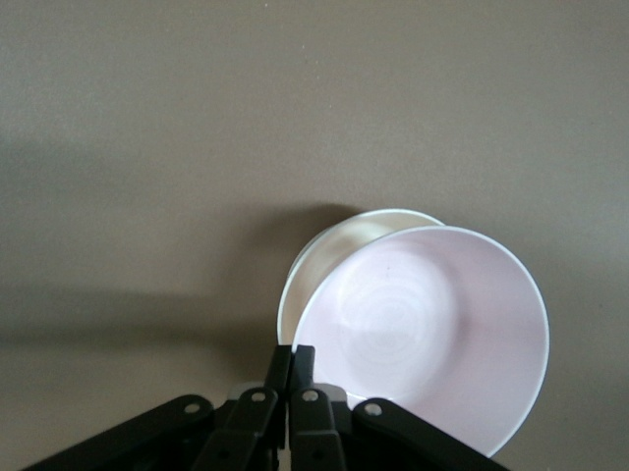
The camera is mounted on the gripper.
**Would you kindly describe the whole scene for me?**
Two round bowls, one pale pink and one cream, overlap on a plain greyish-brown surface. A black gripper reaches in from the bottom edge, with its tips at the bowls. Soft shadows stretch to the left.

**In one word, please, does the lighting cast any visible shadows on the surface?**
Yes

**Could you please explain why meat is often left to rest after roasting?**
Resting helps the meat hold on to its juices when it is sliced.

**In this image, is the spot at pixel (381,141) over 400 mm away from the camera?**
no

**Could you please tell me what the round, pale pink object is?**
It is a bowl.

